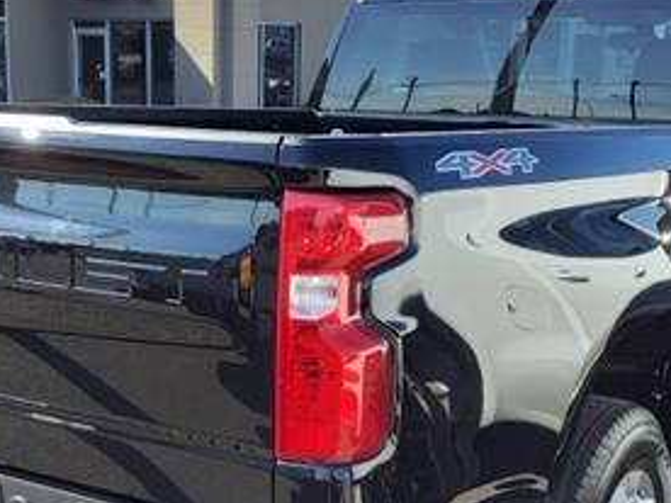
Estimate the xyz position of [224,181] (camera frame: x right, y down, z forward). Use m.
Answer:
(-0.21, -0.14, 2.58)

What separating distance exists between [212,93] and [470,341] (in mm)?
28632

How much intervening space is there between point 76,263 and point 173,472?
1.57ft

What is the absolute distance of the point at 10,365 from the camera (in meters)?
2.92

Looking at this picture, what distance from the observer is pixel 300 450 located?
2.55 m

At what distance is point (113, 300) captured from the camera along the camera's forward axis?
271cm

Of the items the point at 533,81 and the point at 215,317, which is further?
the point at 533,81

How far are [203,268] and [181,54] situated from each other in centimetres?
2924

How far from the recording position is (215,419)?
2630 mm

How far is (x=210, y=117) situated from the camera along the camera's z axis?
4.04m

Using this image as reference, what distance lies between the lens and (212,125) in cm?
400

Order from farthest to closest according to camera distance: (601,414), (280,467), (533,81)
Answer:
(533,81) > (601,414) > (280,467)

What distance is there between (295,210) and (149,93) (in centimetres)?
3045

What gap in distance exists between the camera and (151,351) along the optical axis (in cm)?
268

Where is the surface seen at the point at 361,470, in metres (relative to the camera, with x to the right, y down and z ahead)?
(0.05, 0.42, 2.55)

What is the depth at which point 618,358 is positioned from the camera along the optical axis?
3.60m

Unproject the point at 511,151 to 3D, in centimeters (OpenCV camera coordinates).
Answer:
(39, -22, 297)

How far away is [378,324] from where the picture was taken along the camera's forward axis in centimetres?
256

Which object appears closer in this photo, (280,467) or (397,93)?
(280,467)

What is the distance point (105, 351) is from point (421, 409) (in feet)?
2.18

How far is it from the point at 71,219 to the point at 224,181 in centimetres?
40

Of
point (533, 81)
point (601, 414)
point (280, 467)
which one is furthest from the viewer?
point (533, 81)

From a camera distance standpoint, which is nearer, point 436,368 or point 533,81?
point 436,368
